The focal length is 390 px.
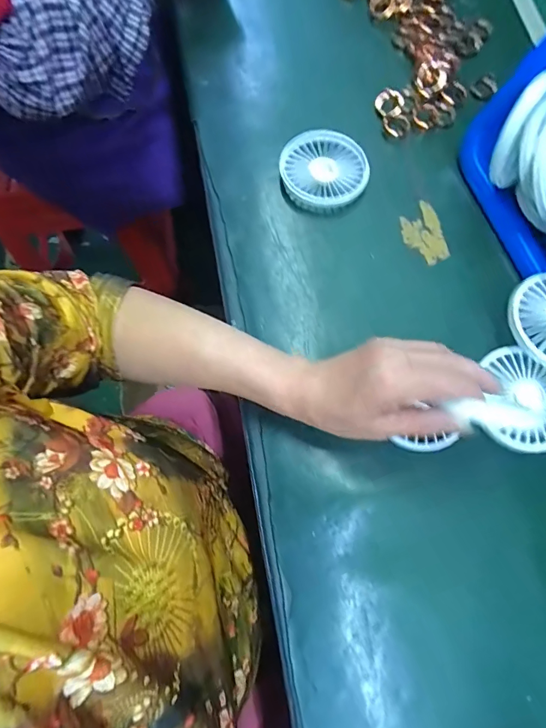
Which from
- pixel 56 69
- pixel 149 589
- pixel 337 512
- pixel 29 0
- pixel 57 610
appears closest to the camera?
pixel 57 610

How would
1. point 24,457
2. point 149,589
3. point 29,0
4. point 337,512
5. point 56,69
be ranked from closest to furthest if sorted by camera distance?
point 24,457 → point 149,589 → point 337,512 → point 29,0 → point 56,69

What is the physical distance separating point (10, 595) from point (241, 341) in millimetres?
208

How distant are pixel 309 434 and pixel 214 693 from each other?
186 millimetres

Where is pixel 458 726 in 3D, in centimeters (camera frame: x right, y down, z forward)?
(13.5, 26.3, 28.2)

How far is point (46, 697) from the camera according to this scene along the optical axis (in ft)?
0.49

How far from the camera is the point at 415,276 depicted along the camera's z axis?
38.5cm

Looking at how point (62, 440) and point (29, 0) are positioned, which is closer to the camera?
point (62, 440)

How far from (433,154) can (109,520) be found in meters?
0.47

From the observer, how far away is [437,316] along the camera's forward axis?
372 mm

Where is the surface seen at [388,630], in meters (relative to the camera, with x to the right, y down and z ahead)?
(0.089, 0.204, 0.297)

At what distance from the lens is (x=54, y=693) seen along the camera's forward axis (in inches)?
6.07

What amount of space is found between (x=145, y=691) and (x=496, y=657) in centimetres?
26.4

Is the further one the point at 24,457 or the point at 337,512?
the point at 337,512

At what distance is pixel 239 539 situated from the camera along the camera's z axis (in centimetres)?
36.5

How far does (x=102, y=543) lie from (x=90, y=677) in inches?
2.18

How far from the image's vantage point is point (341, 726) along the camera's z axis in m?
0.27

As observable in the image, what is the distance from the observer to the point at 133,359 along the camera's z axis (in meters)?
0.33

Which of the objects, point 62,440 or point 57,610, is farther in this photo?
point 62,440

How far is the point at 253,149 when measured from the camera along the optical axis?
1.362 feet

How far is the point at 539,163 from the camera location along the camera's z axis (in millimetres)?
333

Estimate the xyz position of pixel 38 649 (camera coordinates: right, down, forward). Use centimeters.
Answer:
(-9.0, 10.9, 14.8)

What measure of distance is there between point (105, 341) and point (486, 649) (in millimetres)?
376
